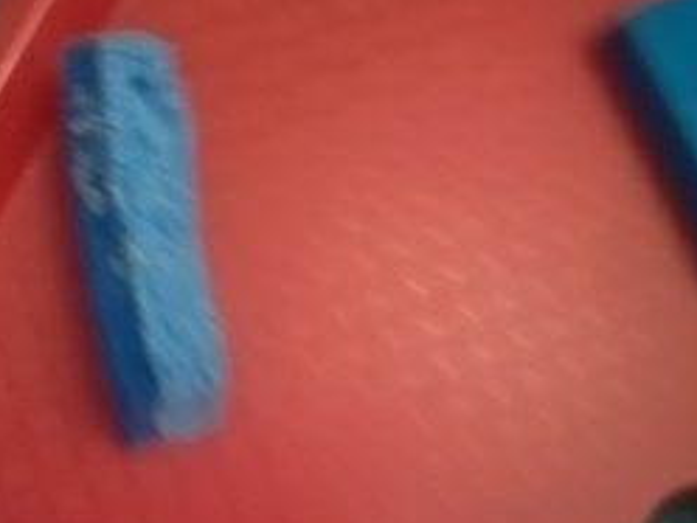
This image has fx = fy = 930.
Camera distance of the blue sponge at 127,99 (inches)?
6.6

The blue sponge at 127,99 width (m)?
0.021

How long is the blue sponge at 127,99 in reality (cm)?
7.4

